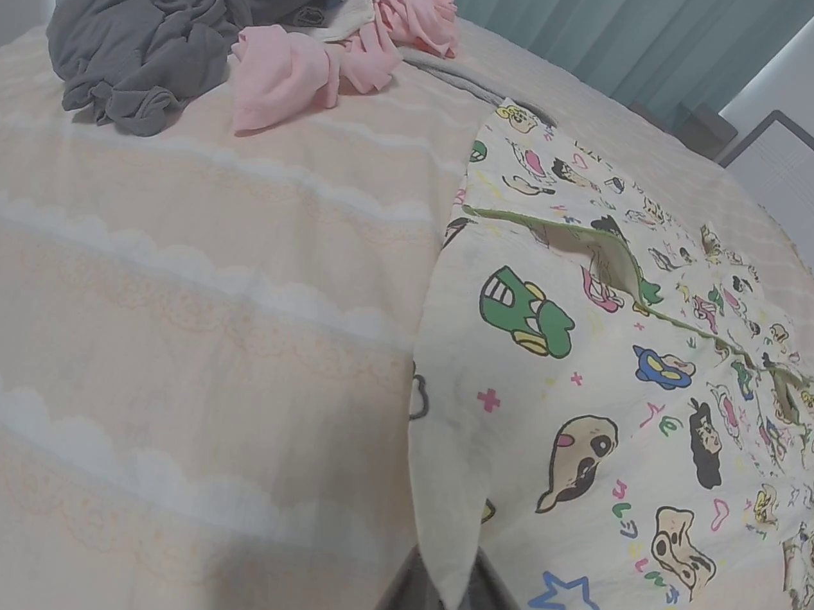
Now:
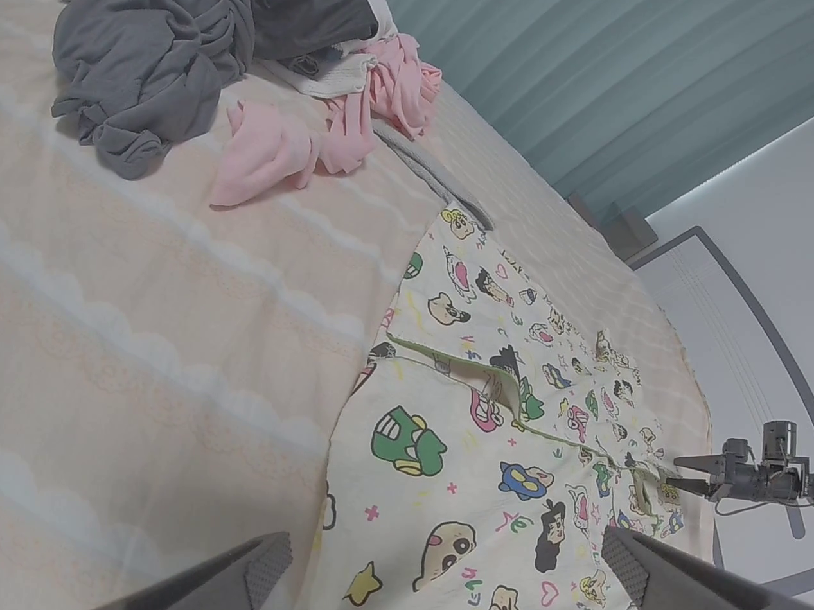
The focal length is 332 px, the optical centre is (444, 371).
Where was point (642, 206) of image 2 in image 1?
[711, 101]
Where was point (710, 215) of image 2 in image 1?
[786, 96]
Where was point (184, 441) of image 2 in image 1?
[217, 346]
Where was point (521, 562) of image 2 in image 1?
[681, 476]
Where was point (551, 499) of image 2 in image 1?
[695, 397]
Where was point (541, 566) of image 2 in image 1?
[705, 480]
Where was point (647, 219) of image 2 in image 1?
[721, 113]
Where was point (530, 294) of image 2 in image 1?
[617, 183]
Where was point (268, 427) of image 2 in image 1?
[321, 321]
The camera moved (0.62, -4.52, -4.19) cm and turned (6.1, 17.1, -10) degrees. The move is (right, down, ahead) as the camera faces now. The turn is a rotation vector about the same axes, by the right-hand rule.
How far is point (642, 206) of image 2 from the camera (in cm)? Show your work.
Match in image 1: (711, 101)
Lens distortion: too large to triangulate
Depth by eye ~ 155.1 cm
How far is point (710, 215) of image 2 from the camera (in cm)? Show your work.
Match in image 1: (786, 96)
Lens distortion: too large to triangulate
Depth by eye ~ 126.4 cm
